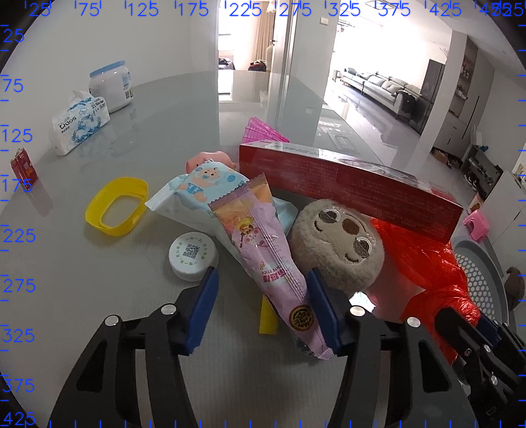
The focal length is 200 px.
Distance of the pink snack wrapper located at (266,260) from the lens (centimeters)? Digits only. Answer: 10.6
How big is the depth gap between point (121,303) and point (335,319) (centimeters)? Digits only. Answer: 5.4
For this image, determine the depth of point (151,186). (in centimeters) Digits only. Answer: 21.2
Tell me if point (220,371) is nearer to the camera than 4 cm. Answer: No
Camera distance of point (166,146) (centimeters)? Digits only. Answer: 27.3
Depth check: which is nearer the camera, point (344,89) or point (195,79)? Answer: point (195,79)
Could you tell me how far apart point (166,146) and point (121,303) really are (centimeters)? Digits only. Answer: 23.8
